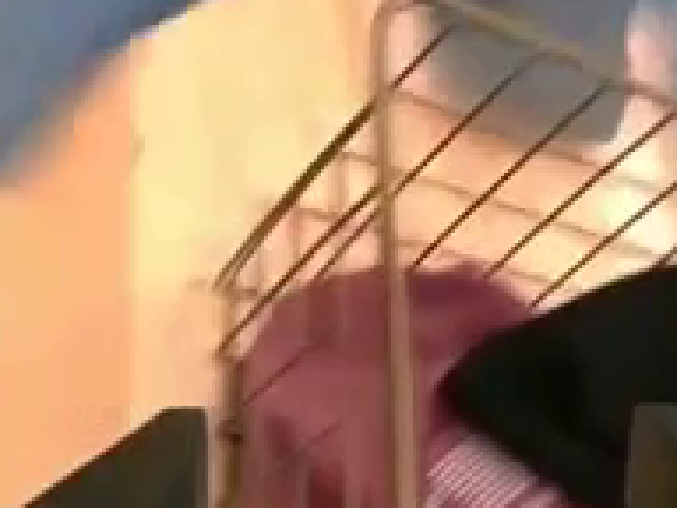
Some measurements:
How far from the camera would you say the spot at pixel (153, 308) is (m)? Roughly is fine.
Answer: 0.36 m
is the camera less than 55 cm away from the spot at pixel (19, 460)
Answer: yes
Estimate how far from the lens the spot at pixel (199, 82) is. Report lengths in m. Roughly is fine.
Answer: 0.40 m
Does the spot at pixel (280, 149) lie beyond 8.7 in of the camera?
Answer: yes
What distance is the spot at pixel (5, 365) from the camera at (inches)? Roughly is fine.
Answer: 13 in
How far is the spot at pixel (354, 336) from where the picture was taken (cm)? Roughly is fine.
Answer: 35 cm
